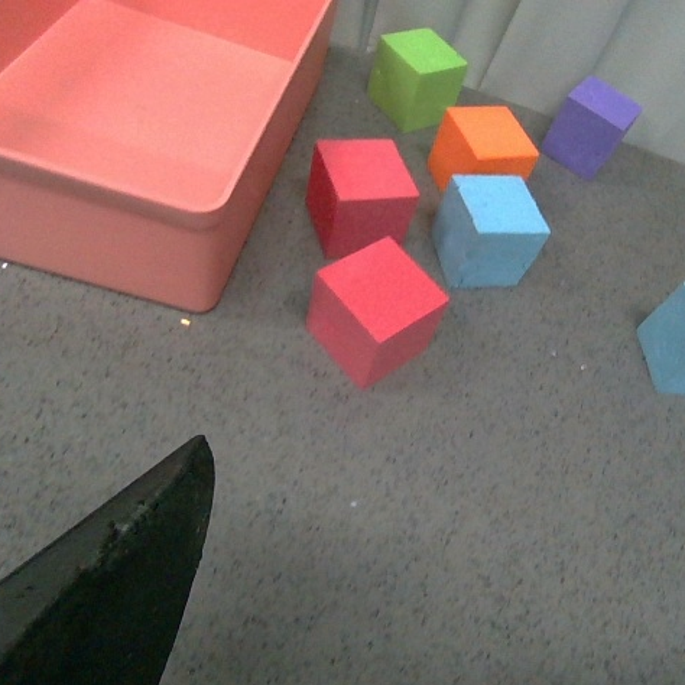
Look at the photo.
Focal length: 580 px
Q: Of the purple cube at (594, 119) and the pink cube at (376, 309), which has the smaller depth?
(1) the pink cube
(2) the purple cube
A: (1) the pink cube
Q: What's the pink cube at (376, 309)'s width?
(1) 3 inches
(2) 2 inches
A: (1) 3 inches
